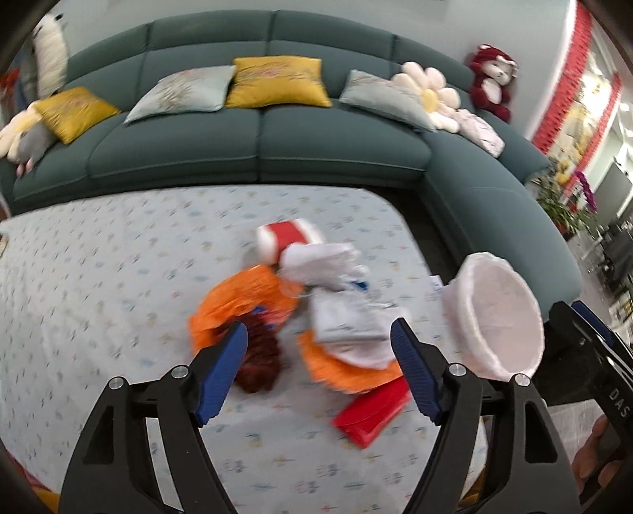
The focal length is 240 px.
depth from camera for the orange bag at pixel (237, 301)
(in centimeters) 27.3cm.
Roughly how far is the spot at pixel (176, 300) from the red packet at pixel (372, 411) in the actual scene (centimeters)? 27.1cm.
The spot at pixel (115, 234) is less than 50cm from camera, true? Yes.
